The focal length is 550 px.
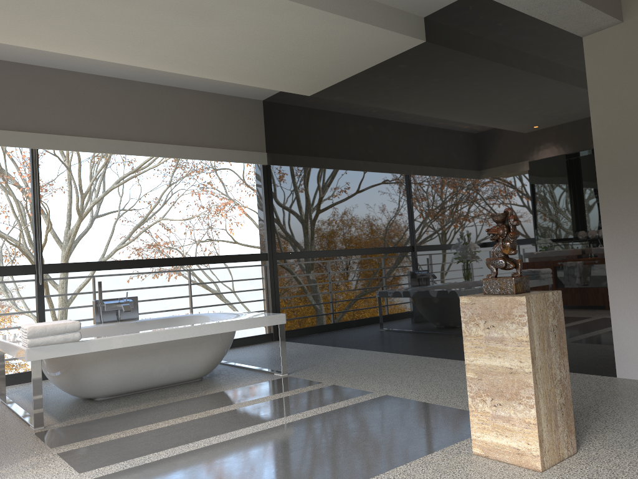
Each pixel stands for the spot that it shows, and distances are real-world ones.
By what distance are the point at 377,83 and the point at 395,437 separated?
3.59 meters

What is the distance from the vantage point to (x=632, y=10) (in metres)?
3.55

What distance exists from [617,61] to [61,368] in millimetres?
4298

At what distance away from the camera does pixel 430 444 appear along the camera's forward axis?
8.59 feet

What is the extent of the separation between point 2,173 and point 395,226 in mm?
13644

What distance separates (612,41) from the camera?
3.65m

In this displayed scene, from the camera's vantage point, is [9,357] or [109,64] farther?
[9,357]

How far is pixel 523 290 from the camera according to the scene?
240 cm

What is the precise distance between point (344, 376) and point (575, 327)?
5.68ft

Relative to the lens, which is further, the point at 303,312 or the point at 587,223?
the point at 303,312

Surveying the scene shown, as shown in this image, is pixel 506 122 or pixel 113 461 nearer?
pixel 113 461

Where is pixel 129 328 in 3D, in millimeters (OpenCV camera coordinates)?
(-1685, 840, 4922)

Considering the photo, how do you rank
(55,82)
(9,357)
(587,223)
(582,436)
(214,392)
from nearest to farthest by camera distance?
(582,436) → (587,223) → (214,392) → (55,82) → (9,357)

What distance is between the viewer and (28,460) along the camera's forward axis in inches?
110

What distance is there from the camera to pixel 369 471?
7.67 ft

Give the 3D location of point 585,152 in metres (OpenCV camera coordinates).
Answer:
(1.83, -0.56, 3.80)

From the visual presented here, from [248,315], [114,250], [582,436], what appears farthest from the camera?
[114,250]

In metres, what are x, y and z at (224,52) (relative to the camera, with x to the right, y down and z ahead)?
(-0.82, -1.58, 4.81)

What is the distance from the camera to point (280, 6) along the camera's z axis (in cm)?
404

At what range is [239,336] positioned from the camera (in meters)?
8.33

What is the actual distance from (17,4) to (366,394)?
3.53 metres

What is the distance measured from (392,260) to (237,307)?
3.81m

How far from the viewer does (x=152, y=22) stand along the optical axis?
13.6ft
